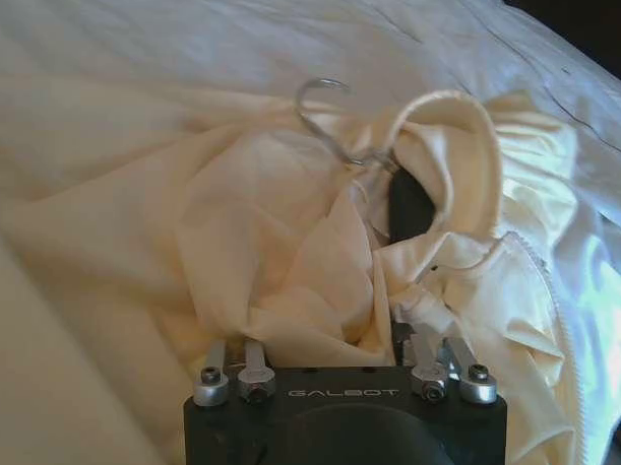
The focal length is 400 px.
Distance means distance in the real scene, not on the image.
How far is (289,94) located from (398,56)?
0.972ft

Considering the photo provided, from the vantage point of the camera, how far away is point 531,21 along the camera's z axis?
4.197 ft

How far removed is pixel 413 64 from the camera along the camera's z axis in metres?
0.60

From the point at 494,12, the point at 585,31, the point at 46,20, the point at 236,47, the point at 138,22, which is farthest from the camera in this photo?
the point at 585,31

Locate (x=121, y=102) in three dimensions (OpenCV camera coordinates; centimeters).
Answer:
(-11.5, -7.9, 24.3)

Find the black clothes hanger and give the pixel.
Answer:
(410, 203)

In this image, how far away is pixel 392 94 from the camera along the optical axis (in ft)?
1.61

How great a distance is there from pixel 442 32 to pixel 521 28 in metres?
0.37

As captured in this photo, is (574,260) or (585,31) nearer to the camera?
(574,260)

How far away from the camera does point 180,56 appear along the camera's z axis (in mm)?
331

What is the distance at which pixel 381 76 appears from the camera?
51.4 cm

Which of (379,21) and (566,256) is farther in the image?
(379,21)

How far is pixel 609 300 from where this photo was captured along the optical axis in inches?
16.05

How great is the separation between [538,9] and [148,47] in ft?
5.43

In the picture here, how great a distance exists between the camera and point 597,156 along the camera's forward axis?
61.6cm

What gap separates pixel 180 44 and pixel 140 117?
131 millimetres

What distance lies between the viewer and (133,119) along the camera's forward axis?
0.801ft

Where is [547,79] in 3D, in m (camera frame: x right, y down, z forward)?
(0.442, -0.286, 0.747)
